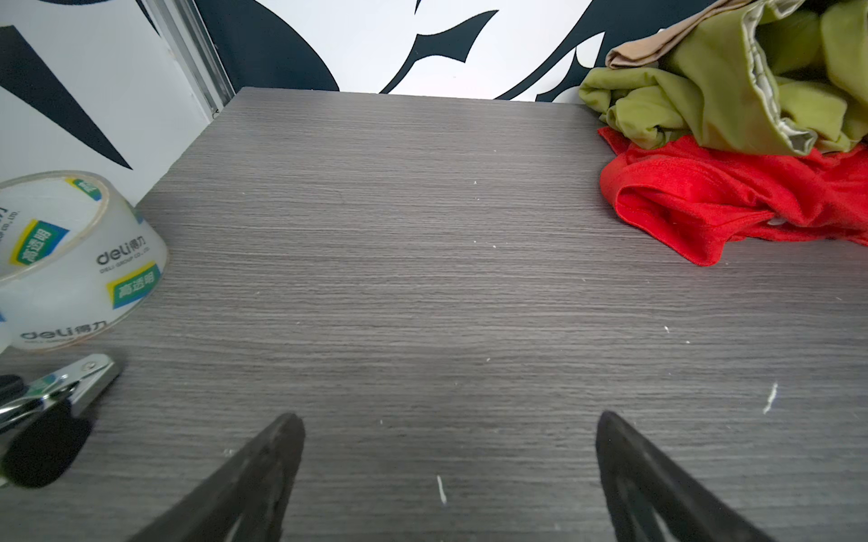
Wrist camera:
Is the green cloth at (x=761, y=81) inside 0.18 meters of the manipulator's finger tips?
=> No.
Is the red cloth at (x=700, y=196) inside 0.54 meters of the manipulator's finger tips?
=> Yes.
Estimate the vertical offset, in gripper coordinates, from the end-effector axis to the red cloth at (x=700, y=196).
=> 0.025 meters up.
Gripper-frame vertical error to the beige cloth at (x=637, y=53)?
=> 0.123 meters up.
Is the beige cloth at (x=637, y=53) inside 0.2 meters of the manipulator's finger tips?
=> No.
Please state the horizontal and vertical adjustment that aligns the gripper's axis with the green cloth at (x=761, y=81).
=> 0.199 meters to the right and 0.096 meters up.
